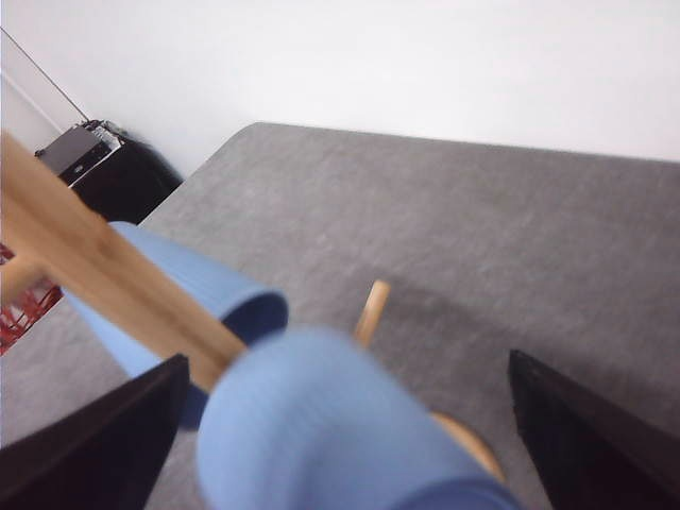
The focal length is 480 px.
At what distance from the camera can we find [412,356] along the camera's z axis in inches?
17.04

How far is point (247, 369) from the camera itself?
17.4 centimetres

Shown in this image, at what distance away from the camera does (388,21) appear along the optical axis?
1.722 ft

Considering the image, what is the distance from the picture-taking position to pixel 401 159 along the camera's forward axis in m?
0.638

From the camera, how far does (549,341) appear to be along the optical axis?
0.385m

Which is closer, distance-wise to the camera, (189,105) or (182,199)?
(182,199)

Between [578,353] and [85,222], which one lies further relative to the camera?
[578,353]

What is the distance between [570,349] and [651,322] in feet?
0.199

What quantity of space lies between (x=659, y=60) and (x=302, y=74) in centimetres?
44.2

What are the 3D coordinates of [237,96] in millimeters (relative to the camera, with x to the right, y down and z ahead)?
(-192, -271, 828)

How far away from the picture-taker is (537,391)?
0.107 m

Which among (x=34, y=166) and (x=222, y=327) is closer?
(x=34, y=166)

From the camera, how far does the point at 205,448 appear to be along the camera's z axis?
0.560 feet

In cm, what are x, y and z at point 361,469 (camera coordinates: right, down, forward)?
(0.3, 5.6, 12.6)

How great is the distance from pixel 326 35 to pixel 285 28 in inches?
2.73

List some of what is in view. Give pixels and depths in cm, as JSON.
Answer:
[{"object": "dark box", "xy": [116, 171], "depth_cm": 119.7}, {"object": "cup", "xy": [319, 426], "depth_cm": 14.3}]

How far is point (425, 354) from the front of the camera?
1.404ft

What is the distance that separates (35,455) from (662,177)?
503 millimetres
